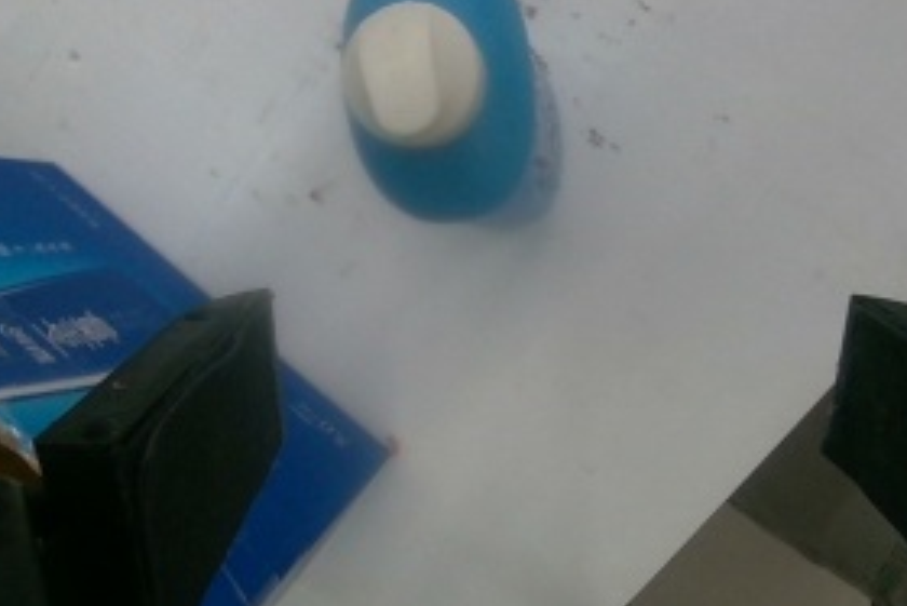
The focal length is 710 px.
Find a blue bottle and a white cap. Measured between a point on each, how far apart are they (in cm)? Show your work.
Blue bottle: at (445, 89), depth ≈ 15.5 cm
White cap: at (413, 59), depth ≈ 15.3 cm
Gap across the image ≈ 0.9 cm
Depth gap = 15.5 − 15.3 = 0.2 cm
Straight-line distance = √(gap across the image² + depth gap²) = √(0.9² + 0.2²) = 0.9 cm
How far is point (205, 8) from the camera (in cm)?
36.5
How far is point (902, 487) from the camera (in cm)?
8.5
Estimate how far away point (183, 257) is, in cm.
37.8
